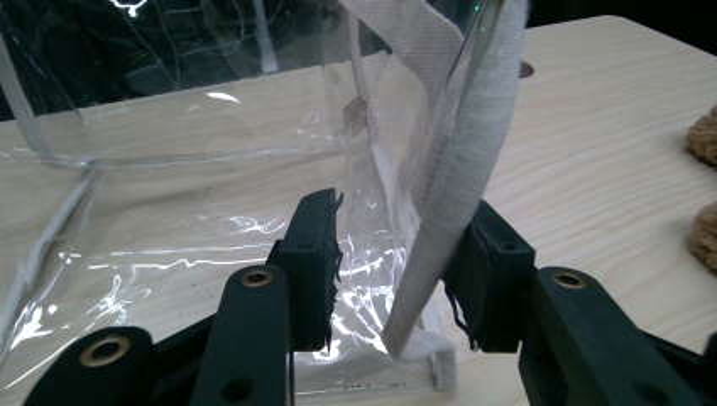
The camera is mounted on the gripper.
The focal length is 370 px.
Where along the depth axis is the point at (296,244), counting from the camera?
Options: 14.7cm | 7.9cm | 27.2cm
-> 7.9cm
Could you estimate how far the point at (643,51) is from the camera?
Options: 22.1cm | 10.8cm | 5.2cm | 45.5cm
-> 45.5cm
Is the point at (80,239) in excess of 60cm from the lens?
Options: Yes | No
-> No
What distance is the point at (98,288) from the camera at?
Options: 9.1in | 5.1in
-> 9.1in
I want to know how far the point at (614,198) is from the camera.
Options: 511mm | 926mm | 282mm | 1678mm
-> 282mm
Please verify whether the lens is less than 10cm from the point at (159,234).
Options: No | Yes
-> No
